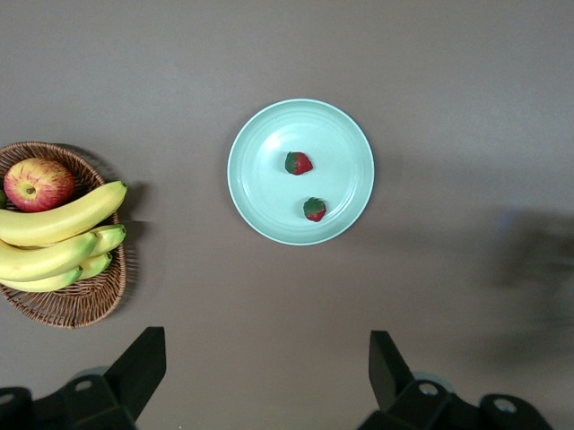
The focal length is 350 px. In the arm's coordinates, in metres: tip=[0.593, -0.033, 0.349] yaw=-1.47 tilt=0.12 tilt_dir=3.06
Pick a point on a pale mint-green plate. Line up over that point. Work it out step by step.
Pale mint-green plate: at (261, 192)
Going straight down, the gripper lands at: (287, 213)
Gap right in the picture ~ -0.036 m
Gap up in the picture ~ 0.032 m
Picture right, in the arm's axes = (cos(yaw), sin(yaw)) = (cos(-1.47), sin(-1.47)) = (0.101, -0.995)
Picture up, in the arm's axes = (-sin(yaw), cos(yaw)) = (0.995, 0.101)
Move = gap right * picture right + gap up * picture up = -0.036 * (0.101, -0.995) + 0.032 * (0.995, 0.101) = (0.028, 0.039) m
New position = tip + move = (0.593, -0.033) + (0.028, 0.039) = (0.621, 0.006) m
Length of the move = sqrt(0.028**2 + 0.039**2) = 0.048 m
Already lined up (within 0.02 m)? 0.048 >= 0.02, so no
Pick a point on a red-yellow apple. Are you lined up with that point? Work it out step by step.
Red-yellow apple: at (39, 184)
Going straight down, the gripper lands at: (287, 213)
Gap right in the picture ~ -0.311 m
Gap up in the picture ~ 0.057 m
Picture right, in the arm's axes = (cos(yaw), sin(yaw)) = (cos(-1.47), sin(-1.47)) = (0.101, -0.995)
Picture up, in the arm's axes = (-sin(yaw), cos(yaw)) = (0.995, 0.101)
Move = gap right * picture right + gap up * picture up = -0.311 * (0.101, -0.995) + 0.057 * (0.995, 0.101) = (0.025, 0.315) m
New position = tip + move = (0.593, -0.033) + (0.025, 0.315) = (0.618, 0.282) m
Length of the move = sqrt(0.025**2 + 0.315**2) = 0.316 m
Lined up (within 0.02 m)? 0.316 >= 0.02, so no
